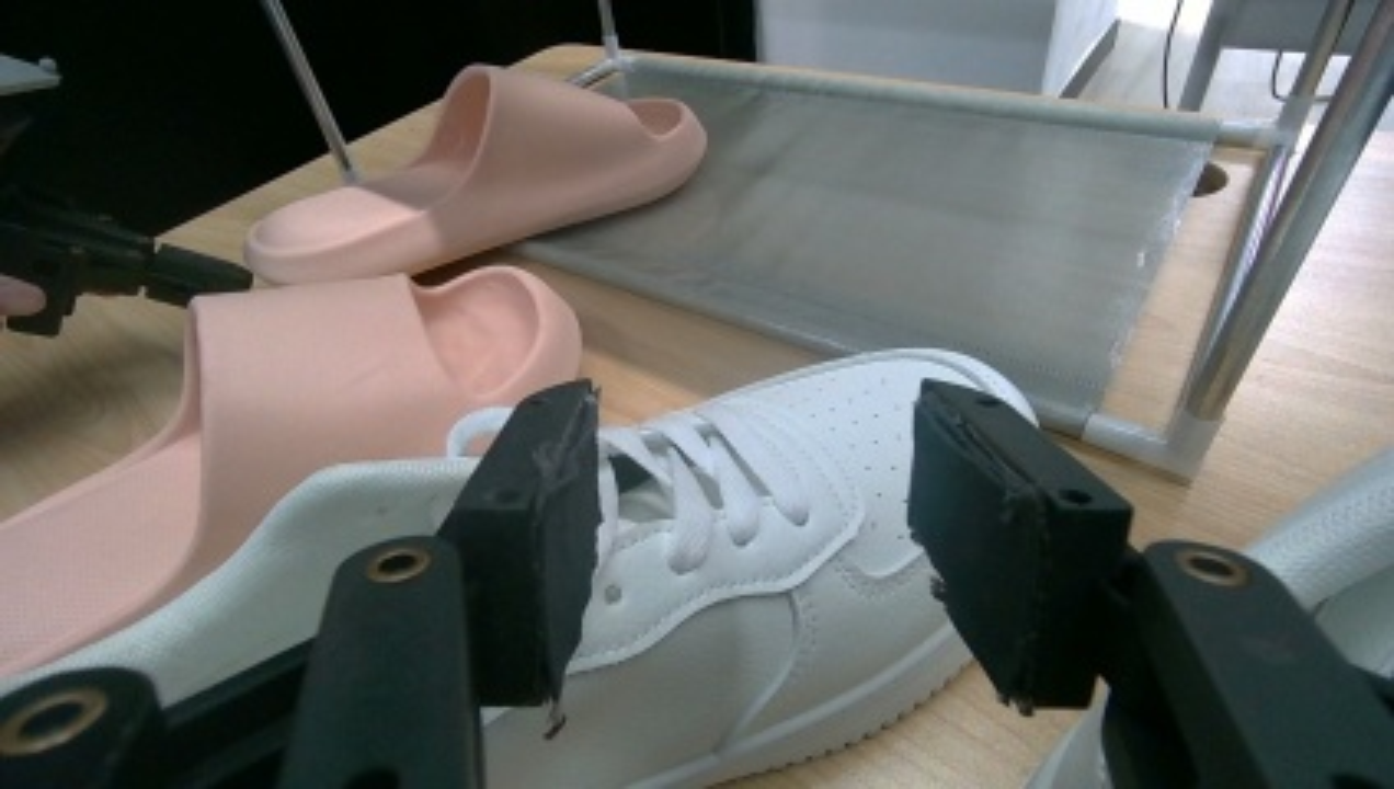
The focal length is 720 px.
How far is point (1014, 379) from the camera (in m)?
0.276
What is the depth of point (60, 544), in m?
0.244
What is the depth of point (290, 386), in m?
0.231
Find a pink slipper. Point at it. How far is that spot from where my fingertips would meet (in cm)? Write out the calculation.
Where the fingertips would meet: pixel (751, 434), depth ~ 11.2 cm
Pink slipper: pixel (550, 156), depth ~ 38.1 cm
Ahead = object depth - fingertip depth = 38.1 - 11.2 = 26.9 cm
Right of the fingertips ~ -8.6 cm
Down from the fingertips ~ -13.3 cm
Distance = sqrt(ahead**2 + right**2 + down**2) = sqrt(26.9**2 + (-8.6)**2 + (-13.3)**2) = 31.2 cm
